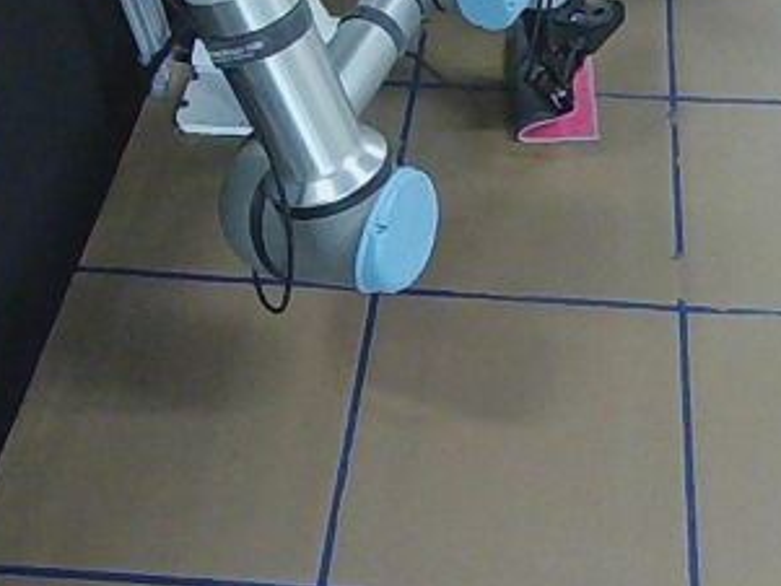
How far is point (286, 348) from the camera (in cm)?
119.7
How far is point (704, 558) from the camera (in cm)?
104.4
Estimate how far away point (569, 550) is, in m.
1.049
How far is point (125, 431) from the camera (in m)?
1.133
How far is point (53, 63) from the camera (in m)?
1.353
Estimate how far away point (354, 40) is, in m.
1.062
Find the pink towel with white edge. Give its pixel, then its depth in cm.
(582, 123), 141.1 cm
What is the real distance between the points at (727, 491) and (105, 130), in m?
1.119
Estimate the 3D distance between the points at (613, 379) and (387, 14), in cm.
50.6
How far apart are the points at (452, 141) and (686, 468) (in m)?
0.603
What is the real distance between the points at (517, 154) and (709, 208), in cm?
28.6
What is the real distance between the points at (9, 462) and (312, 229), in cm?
54.4
